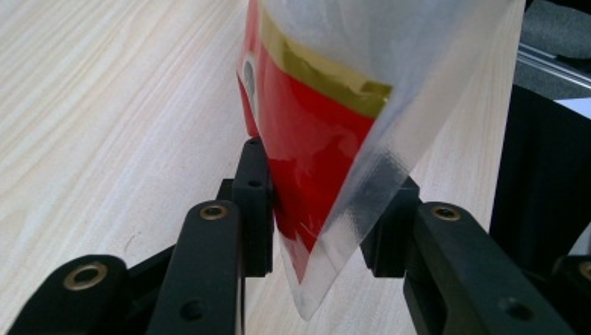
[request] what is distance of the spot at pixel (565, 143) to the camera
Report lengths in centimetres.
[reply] 30.9
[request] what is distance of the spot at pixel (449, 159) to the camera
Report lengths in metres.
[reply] 0.211
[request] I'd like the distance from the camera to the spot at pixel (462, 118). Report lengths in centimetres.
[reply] 22.6
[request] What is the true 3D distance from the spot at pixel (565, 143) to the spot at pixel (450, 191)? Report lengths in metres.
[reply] 0.195
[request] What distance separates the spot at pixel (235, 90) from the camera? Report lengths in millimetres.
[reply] 216
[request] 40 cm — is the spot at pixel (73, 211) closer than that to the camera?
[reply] yes
